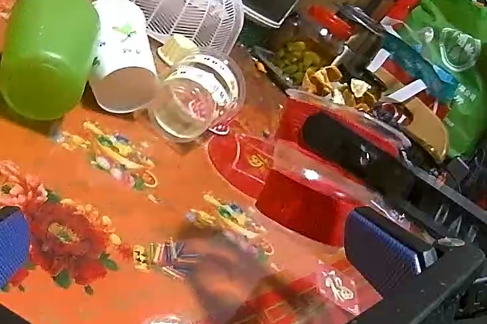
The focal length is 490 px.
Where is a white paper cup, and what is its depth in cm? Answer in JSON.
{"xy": [122, 80], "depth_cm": 35.7}
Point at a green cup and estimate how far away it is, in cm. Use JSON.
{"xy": [53, 27], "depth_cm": 29.8}
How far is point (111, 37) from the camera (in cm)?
36.5
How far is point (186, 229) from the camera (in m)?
0.318
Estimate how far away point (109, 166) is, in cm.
32.7
